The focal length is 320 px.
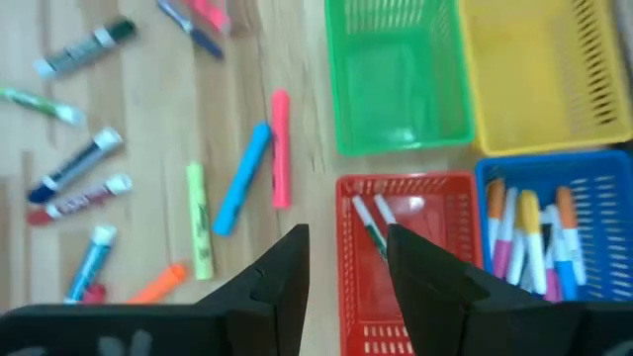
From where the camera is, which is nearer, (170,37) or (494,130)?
(494,130)

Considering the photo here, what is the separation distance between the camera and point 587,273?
28.1 cm

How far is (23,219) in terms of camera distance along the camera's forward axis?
1.193 feet

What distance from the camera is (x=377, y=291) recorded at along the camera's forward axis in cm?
30.8

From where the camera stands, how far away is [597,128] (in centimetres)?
26.9

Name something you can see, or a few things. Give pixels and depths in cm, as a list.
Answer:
- blue basket (593, 169): 26.7 cm

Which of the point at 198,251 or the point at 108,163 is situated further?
the point at 108,163

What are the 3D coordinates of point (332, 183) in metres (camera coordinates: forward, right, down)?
(0.326, 0.015, 0.004)

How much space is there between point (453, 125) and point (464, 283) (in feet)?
0.819

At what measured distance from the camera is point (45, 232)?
0.359 meters

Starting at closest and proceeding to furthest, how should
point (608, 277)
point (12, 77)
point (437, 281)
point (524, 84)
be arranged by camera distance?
point (437, 281), point (608, 277), point (524, 84), point (12, 77)

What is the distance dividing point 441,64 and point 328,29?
0.363 ft

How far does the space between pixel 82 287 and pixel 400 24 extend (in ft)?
1.396

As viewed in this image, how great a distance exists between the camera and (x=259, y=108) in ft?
1.127

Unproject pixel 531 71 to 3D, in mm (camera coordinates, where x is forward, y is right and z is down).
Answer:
(312, 210, -106)

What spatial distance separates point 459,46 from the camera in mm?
266

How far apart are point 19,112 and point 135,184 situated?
17.9 cm

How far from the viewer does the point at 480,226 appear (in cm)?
25.3
